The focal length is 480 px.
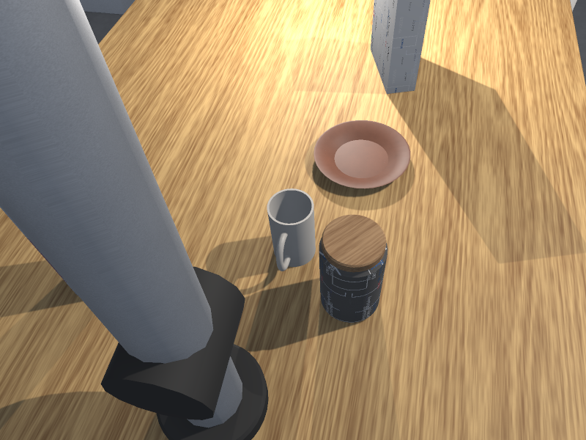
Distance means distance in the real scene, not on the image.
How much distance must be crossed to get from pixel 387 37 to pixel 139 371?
2.551 ft

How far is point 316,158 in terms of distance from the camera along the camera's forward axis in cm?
86.7

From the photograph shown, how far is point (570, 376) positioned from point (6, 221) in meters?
0.922

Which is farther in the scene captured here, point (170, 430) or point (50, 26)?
point (170, 430)

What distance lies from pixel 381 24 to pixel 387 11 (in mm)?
56

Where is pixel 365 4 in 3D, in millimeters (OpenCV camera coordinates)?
(185, -549, 1213)

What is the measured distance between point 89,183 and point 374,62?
0.928 m

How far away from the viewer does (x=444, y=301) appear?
2.297 feet

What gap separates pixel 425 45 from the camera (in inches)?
42.84

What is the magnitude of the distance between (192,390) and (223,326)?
2.64 inches

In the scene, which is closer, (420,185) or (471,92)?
(420,185)

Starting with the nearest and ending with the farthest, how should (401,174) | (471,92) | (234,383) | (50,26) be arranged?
1. (50,26)
2. (234,383)
3. (401,174)
4. (471,92)

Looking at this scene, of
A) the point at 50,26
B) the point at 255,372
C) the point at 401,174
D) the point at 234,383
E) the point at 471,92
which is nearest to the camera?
the point at 50,26

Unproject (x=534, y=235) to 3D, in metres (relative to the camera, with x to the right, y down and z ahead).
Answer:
(0.385, 0.025, 0.760)

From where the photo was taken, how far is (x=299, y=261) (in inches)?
29.18

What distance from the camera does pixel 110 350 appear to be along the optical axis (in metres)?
0.686

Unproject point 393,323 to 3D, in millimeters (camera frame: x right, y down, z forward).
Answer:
(145, 148, 685)

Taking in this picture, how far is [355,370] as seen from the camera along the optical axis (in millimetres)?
647

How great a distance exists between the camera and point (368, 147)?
897 mm

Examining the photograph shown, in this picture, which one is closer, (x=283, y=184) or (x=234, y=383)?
(x=234, y=383)

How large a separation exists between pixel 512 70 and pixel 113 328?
0.975 metres

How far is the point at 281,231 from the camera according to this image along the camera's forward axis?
68.1 cm

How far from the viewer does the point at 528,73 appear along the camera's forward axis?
1.006 m
